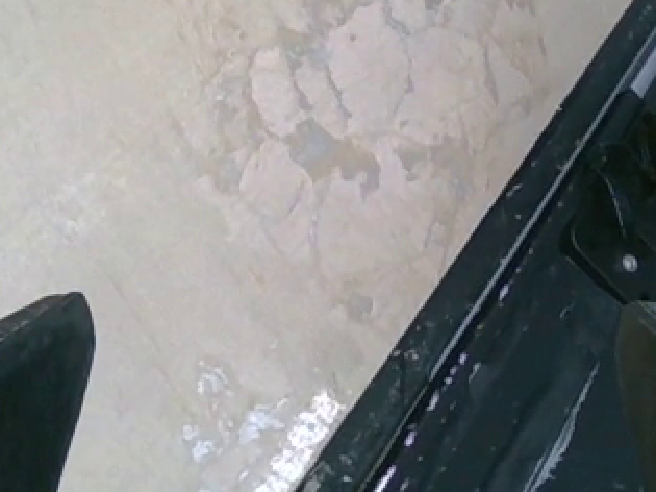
[request] depth from camera for point (267, 51)
I need it in millimetres. A rough figure will do.
[reply] 414 mm.
[request] How do point (105, 251) and point (396, 21) compare, which is closer to the camera?
[reply] Point (105, 251).
[request] Please compute the straight-line distance between point (540, 355) and point (396, 21). I need it in millimetres. A rough figure will do.
[reply] 182 mm.
[request] Let me know the depth of point (540, 355). I need it in millimetres. A rough figure will do.
[reply] 431 mm.
